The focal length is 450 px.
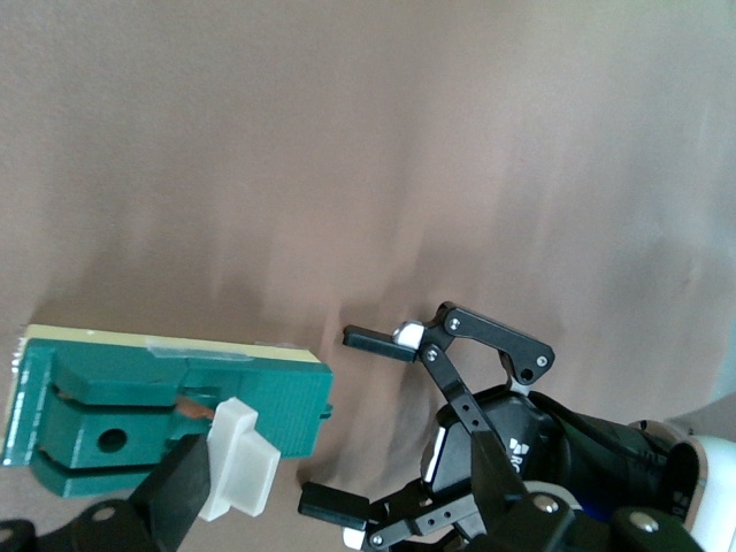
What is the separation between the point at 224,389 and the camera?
0.18 meters

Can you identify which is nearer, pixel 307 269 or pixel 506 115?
pixel 307 269

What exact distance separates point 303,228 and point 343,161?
0.04 metres

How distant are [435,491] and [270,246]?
0.468 feet

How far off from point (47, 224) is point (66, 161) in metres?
0.02

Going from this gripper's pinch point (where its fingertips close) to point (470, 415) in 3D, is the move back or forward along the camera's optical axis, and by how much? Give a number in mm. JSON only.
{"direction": "forward", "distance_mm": 45}

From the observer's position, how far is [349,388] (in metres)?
0.25

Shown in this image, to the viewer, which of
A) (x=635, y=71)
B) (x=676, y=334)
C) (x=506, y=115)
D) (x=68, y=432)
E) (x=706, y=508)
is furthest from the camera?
(x=676, y=334)

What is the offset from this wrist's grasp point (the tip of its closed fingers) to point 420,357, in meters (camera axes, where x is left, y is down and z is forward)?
(-0.035, -0.021, 0.052)

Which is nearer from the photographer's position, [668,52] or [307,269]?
[307,269]

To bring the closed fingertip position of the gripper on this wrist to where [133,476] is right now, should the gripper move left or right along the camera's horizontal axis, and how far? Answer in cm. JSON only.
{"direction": "left", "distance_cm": 7.1}

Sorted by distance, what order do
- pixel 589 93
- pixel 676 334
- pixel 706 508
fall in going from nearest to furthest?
pixel 706 508 < pixel 589 93 < pixel 676 334

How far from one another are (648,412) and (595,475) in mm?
323

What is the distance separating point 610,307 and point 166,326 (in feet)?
1.14

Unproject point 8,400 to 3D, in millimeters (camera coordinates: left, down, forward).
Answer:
(124, 42, 151)

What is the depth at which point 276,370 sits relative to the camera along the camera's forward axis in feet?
0.62

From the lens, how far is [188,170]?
0.18m

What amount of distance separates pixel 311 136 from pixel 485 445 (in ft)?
0.49

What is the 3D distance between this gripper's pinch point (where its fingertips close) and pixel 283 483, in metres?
0.10

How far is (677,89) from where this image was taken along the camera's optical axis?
1.187 ft

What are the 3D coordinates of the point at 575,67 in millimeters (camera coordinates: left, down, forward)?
(-135, -139, 291)

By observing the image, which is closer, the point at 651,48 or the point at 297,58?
the point at 297,58

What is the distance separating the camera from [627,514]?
0.10m

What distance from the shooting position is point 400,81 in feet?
0.74

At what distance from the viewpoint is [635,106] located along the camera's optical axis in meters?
0.34

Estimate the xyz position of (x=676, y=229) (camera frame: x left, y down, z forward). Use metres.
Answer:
(-0.284, -0.045, 0.409)

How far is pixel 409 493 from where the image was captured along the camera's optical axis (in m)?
0.23
